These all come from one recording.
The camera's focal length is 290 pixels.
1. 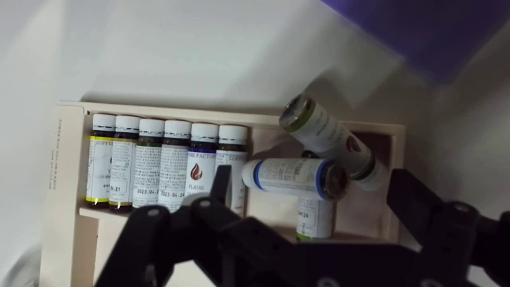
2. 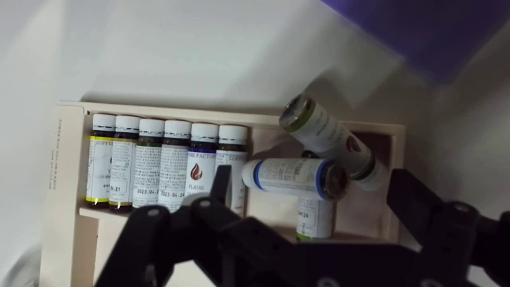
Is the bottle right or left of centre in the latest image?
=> left
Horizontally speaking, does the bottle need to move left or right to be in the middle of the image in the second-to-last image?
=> right
